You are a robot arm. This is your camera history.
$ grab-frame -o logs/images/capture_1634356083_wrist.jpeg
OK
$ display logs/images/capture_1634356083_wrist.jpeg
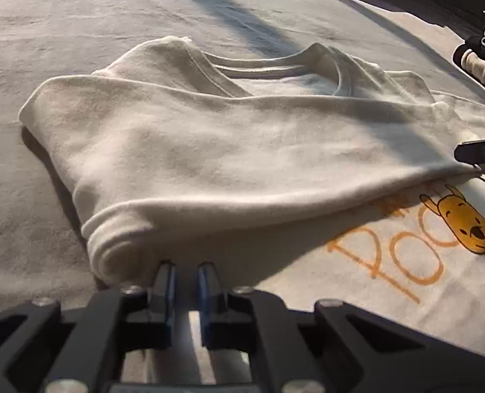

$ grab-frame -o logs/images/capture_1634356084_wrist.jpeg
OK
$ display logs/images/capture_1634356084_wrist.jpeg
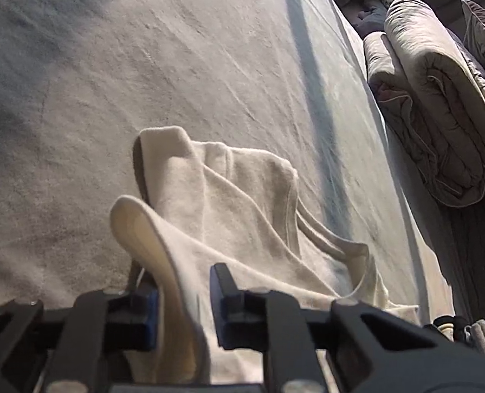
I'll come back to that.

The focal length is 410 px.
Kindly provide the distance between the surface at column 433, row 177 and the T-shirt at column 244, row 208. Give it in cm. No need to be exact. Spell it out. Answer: ninety-eight centimetres
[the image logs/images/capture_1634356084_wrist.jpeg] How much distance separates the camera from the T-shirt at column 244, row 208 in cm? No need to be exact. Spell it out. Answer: twenty-five centimetres
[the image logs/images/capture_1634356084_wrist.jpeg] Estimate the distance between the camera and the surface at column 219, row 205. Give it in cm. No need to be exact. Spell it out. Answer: twenty-three centimetres
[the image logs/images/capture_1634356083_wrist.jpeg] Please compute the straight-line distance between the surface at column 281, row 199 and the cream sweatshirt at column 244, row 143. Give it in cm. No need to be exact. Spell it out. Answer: five centimetres
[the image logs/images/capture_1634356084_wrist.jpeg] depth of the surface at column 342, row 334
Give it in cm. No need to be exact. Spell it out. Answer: nine centimetres
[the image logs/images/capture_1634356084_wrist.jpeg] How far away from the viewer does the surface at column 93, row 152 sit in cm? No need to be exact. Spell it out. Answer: nineteen centimetres
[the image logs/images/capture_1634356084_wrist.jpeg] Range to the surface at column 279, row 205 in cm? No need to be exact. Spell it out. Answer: twenty-nine centimetres
